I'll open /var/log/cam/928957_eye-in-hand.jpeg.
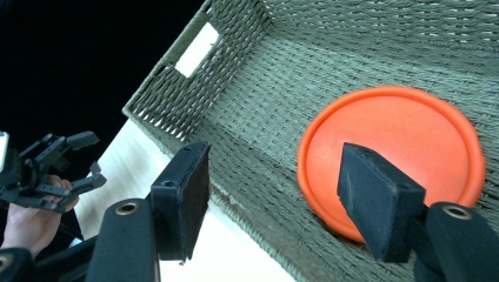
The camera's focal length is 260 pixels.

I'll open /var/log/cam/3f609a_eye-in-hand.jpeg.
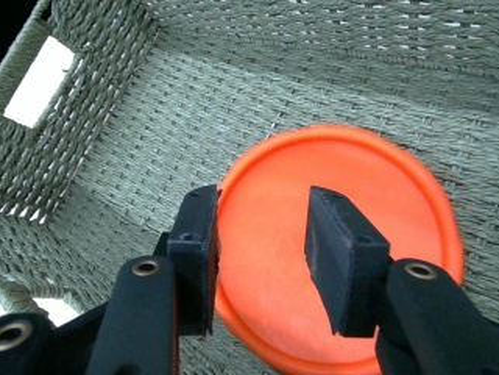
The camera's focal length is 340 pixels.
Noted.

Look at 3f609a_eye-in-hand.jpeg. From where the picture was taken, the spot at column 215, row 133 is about 293 millimeters away.
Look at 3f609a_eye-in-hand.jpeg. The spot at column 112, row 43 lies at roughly 325 millimeters from the camera.
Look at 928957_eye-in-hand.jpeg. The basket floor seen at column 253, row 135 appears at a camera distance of 346 millimeters.
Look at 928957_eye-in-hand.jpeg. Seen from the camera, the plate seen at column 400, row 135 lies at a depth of 232 millimeters.
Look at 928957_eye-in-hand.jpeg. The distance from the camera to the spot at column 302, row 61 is 355 millimeters.
